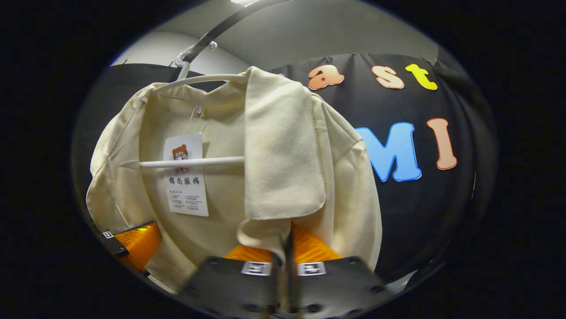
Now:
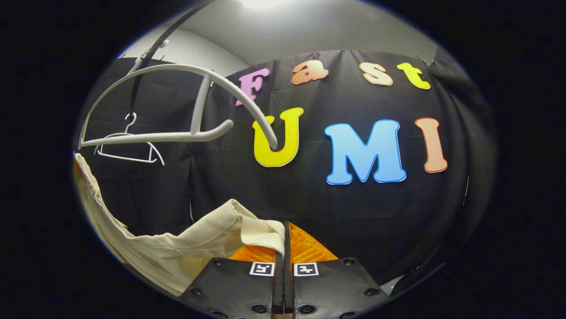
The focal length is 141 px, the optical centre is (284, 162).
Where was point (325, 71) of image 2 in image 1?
[341, 77]
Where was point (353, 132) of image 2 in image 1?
[373, 135]
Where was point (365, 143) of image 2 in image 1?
[384, 145]
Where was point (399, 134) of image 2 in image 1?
[413, 135]
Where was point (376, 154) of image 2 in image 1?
[394, 155]
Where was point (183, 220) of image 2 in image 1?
hidden
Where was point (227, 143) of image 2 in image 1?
hidden
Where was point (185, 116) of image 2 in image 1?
hidden
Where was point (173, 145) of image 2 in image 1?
hidden
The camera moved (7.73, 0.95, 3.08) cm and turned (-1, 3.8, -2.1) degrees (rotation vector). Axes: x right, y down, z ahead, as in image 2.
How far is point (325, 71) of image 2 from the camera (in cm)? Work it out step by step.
Same point in image 1: (341, 77)
Lens distortion: too large to triangulate
Depth ≈ 61.3 cm
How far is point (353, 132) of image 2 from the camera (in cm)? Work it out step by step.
Same point in image 1: (373, 135)
Lens distortion: too large to triangulate
Depth ≈ 50.0 cm
